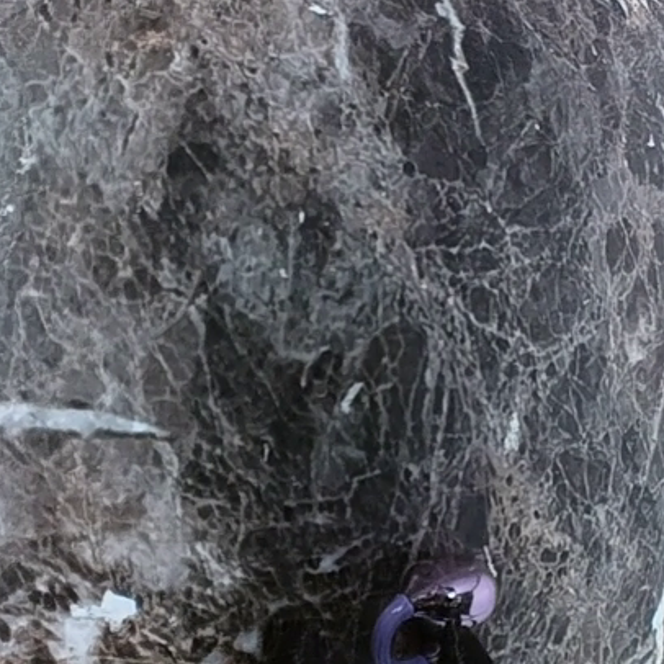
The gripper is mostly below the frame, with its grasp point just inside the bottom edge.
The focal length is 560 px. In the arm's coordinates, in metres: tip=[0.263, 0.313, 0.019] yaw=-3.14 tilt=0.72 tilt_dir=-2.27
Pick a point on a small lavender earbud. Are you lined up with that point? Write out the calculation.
Small lavender earbud: at (432, 604)
Going straight down, the gripper lands at: (359, 639)
Gap right in the picture ≈ 0.014 m
Gap up in the picture ≈ 0.006 m
Picture right, in the arm's axes = (cos(yaw), sin(yaw)) = (cos(-3.14), sin(-3.14)) = (-1.000, -0.002)
Picture up, in the arm's axes = (-sin(yaw), cos(yaw)) = (0.002, -1.000)
Move = gap right × picture right + gap up × picture up = 0.014 × (-1.000, -0.002) + 0.006 × (0.002, -1.000) = (-0.014, -0.006) m
Goal = tip + move = (0.263, 0.313) + (-0.014, -0.006) = (0.249, 0.307) m
Length of the move = √((-0.014)² + (-0.006)²) = 0.015 m
Lined up (within 0.02 m)? 0.015 < 0.02, so yes
